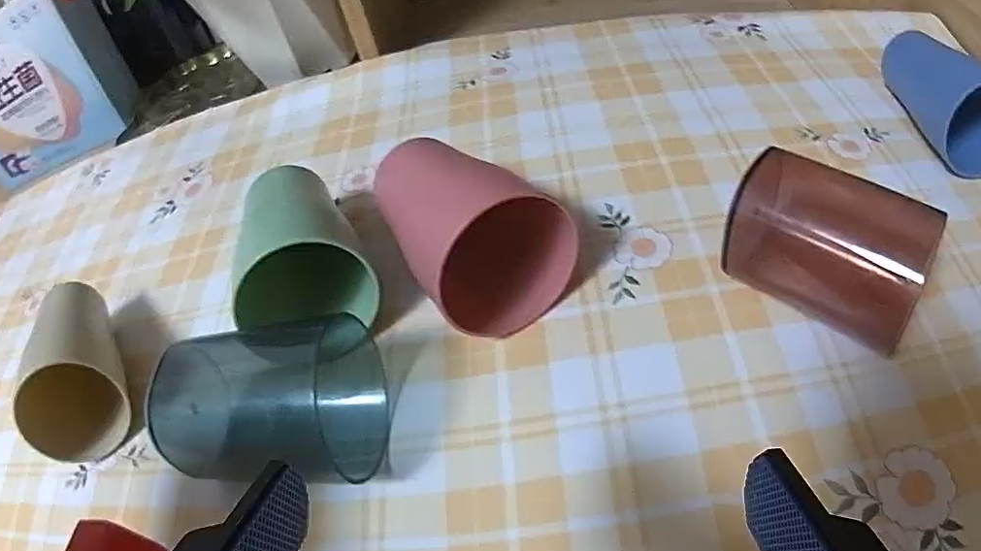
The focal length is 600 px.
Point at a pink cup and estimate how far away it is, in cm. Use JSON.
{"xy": [490, 245], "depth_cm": 30.9}
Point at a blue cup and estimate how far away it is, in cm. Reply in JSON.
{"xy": [964, 136], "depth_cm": 31.3}
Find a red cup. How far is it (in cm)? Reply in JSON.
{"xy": [824, 241], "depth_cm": 22.7}
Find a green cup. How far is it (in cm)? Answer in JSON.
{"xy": [301, 267], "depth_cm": 31.9}
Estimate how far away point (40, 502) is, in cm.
26.4
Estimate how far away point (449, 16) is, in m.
0.596
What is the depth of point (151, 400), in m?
0.221
